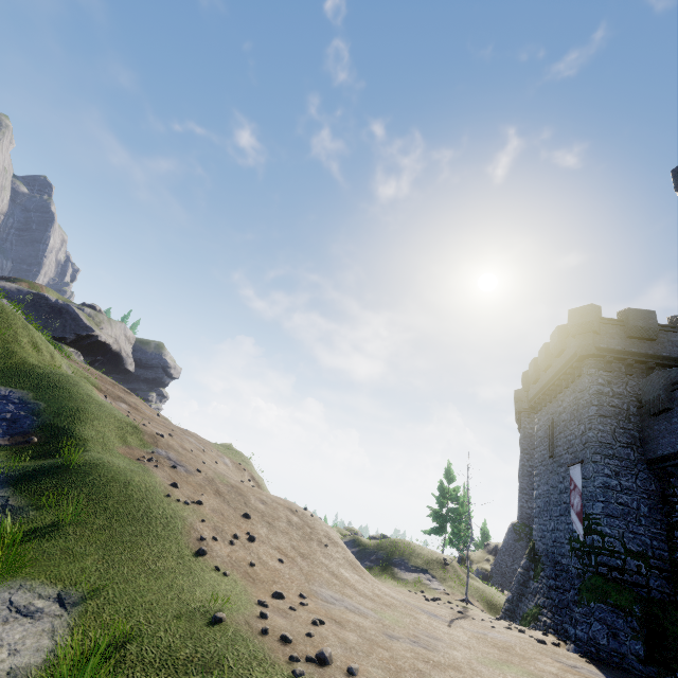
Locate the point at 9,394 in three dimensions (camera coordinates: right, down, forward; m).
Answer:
(-14.48, 2.44, 14.88)

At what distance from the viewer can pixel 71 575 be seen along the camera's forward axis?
677 cm

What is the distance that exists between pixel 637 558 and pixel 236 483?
18849mm

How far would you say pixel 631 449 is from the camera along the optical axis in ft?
56.9

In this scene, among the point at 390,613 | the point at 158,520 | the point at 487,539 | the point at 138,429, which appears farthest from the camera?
the point at 487,539

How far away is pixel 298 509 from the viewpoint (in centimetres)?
1714

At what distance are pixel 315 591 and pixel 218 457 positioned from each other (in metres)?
14.9

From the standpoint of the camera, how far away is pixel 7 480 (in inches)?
368

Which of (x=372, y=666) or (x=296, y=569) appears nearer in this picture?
(x=372, y=666)

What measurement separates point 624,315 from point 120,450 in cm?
2731

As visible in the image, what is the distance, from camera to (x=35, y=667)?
15.9 feet

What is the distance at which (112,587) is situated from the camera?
6.80 metres

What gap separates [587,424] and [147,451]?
891 inches

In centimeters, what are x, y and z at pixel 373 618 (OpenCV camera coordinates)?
(99, 801, 973)

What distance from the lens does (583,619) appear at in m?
14.4

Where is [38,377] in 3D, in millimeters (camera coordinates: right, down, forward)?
(-15449, 1989, 17438)

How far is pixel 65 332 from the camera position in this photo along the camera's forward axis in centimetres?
5409

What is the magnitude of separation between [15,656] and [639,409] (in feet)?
80.6

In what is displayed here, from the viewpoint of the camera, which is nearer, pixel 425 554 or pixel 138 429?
pixel 138 429

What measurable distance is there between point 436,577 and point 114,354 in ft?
223

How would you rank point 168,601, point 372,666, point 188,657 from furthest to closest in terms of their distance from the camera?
point 168,601, point 372,666, point 188,657

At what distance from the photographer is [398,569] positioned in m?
25.3

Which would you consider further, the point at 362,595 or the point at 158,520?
the point at 362,595
